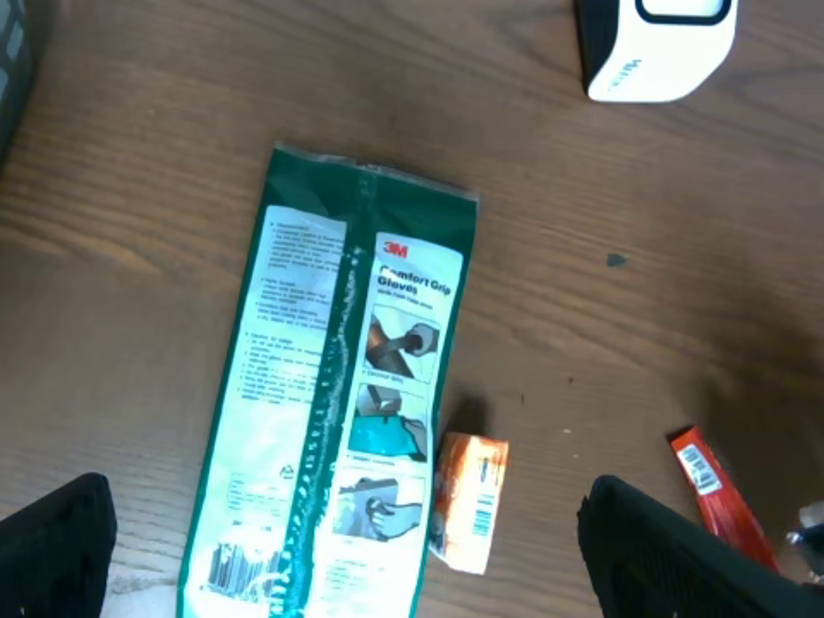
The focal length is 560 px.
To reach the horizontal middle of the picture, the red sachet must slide left.
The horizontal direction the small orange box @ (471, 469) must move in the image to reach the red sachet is right.
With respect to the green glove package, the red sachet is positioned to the right in the frame.
